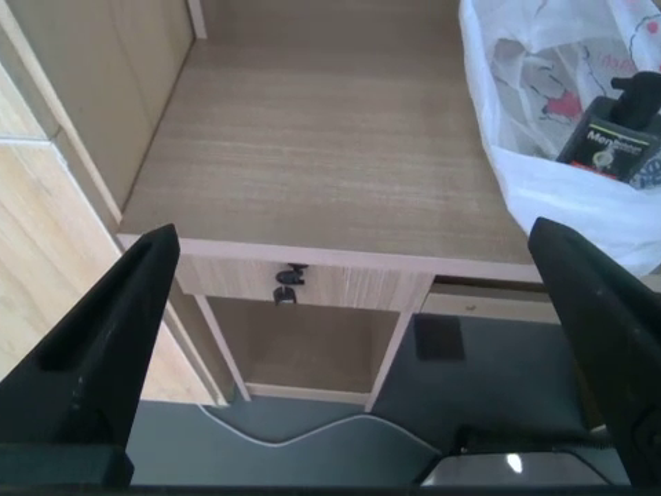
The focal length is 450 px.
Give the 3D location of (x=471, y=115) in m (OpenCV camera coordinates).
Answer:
(0.167, -0.158, 0.545)

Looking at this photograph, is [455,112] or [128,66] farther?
[455,112]

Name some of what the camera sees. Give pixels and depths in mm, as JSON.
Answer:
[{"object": "light wooden counter", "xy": [324, 138], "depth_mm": 510}]

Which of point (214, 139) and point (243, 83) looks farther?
point (243, 83)

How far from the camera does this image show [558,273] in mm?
118

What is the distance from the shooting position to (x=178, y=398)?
1.000 meters

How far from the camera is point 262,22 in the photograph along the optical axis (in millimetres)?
642

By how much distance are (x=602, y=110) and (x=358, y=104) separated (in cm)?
25.5

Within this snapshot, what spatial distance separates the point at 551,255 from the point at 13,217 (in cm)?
47.5

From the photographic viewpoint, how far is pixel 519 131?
0.513m

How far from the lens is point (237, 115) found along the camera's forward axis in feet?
1.727

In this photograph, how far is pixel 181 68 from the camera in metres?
0.570

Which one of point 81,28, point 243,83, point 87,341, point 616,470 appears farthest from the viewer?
point 616,470

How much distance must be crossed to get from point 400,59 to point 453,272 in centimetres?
31.9

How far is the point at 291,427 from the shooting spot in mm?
1044

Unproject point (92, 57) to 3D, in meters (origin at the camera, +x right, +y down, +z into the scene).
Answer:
(-0.198, -0.159, 0.368)

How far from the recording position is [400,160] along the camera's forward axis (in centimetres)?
49.6

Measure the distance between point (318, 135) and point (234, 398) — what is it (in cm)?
77.5
